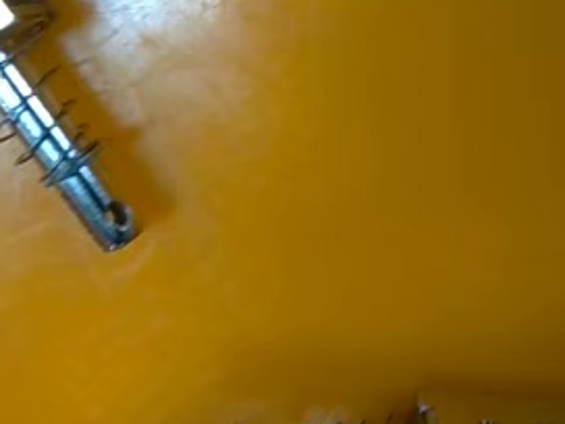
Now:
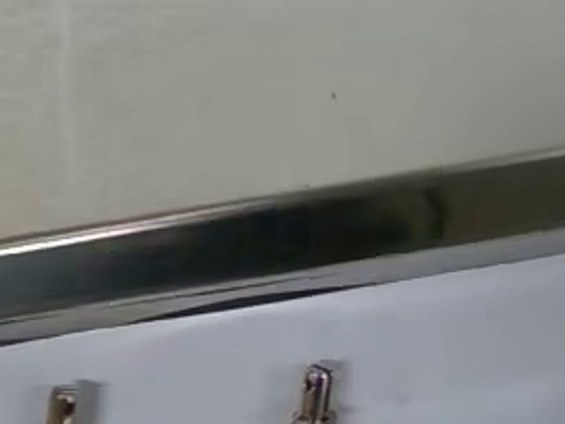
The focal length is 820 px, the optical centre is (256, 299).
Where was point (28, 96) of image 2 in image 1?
out of view
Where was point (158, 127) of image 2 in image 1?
out of view
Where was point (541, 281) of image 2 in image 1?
out of view
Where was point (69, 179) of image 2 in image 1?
out of view
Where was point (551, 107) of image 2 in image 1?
out of view
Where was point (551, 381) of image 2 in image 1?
out of view
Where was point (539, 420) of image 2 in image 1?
out of view
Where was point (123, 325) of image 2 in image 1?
out of view
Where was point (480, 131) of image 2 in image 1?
out of view
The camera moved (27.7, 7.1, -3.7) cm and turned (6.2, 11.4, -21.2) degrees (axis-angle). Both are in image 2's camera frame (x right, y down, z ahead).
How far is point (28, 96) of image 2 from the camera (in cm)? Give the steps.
In image 1: out of view, so can't triangulate
Depth by eye ~ 14.8 cm
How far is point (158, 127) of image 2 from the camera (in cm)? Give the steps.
In image 1: out of view, so can't triangulate
Depth by eye ~ 15.0 cm
